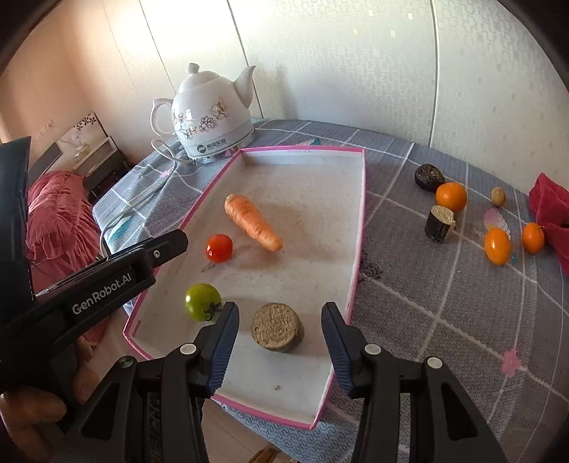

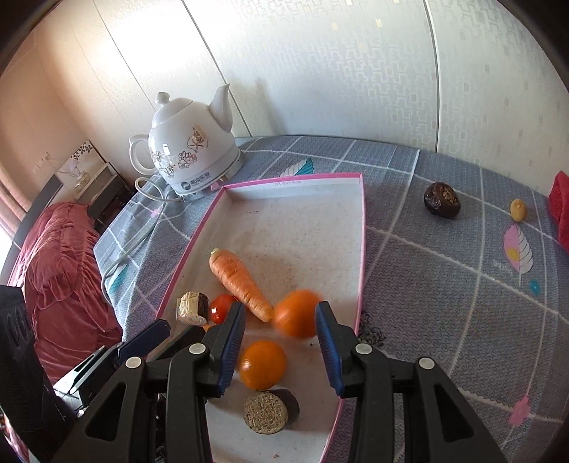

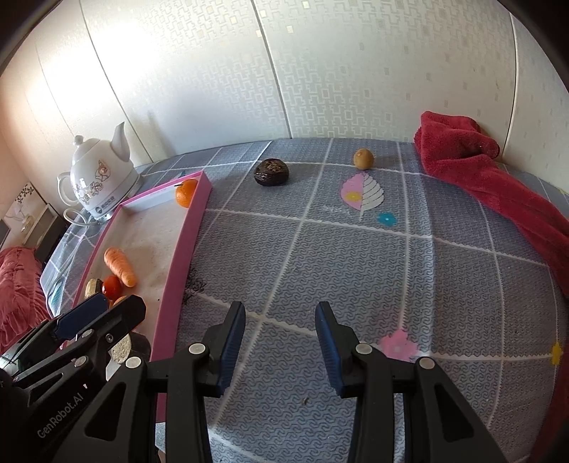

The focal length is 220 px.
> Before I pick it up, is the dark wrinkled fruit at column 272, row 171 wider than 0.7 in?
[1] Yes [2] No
1
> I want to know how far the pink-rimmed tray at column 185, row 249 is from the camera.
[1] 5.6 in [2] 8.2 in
2
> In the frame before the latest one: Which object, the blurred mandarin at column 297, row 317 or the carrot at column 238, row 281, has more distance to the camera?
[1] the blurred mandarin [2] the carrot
2
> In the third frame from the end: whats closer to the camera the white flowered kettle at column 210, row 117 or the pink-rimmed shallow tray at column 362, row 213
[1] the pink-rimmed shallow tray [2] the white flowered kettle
1
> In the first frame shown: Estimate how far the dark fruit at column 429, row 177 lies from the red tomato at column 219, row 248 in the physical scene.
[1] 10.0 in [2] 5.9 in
1
